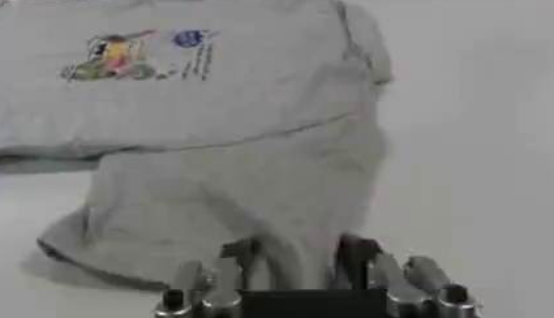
Okay, point [505, 316] versus the shirt at [292, 256]: which one's closer to the camera? Point [505, 316]
Please identify which of point [459, 115] and point [157, 14] is nearest the camera. Point [459, 115]
what's the real distance the shirt at [292, 256] to point [505, 316]
Answer in millimetres. A rough figure will do. Don't use digits. One hundred four millimetres
What depth would a depth sensor at the camera report for point [244, 108] (millimetres)? A rough figure will do. Don't use digits. Three hundred fifty-three millimetres
